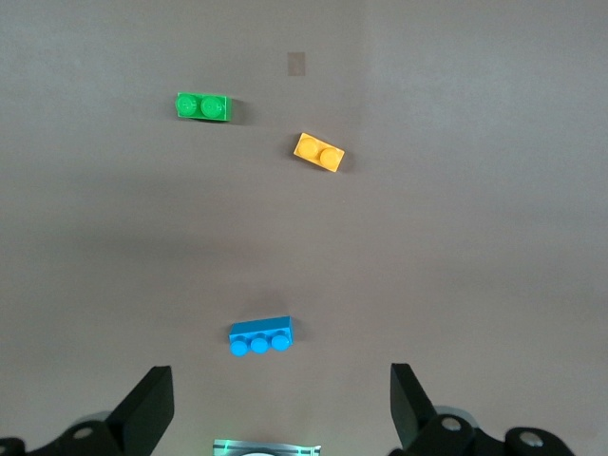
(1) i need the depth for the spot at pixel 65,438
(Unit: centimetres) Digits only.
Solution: 10.0
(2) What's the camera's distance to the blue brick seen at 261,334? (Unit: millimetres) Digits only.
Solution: 558
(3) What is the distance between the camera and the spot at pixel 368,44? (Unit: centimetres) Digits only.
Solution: 49.1
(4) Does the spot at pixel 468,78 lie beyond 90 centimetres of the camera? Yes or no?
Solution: no
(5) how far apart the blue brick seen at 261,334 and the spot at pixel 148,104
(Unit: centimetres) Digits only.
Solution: 36.8
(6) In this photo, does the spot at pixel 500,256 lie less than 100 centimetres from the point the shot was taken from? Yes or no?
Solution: yes
